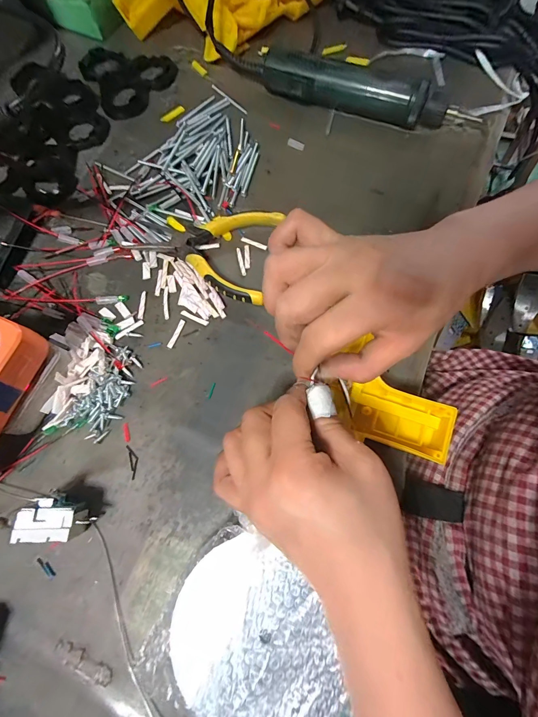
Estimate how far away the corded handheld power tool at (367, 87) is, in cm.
35.5
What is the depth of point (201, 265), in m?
0.294
